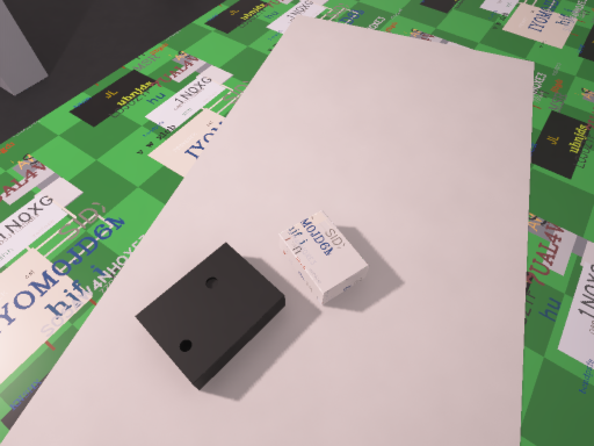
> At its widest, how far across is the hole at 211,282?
approximately 0.9 cm
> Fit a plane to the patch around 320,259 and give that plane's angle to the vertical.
approximately 90°
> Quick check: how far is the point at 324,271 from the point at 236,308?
approximately 6.8 cm
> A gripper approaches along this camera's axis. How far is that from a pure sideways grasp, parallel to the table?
approximately 56°
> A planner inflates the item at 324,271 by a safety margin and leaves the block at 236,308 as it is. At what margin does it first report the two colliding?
approximately 2.3 cm
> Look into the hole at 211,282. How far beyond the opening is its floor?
approximately 0.3 cm
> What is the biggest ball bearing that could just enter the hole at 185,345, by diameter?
approximately 0.8 cm
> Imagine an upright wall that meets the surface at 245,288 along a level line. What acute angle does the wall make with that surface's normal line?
approximately 0°
